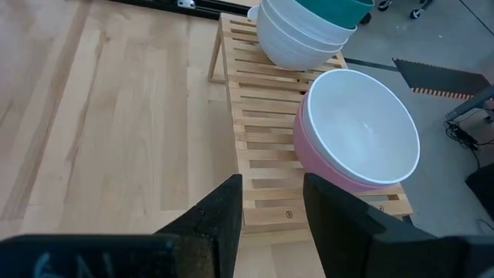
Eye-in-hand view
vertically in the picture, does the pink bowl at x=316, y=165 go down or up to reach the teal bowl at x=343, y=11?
up
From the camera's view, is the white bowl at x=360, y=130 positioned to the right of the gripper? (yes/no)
yes
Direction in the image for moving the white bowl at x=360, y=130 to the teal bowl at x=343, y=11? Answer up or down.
up
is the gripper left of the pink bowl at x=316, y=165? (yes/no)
yes
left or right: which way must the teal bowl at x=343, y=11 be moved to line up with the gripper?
left
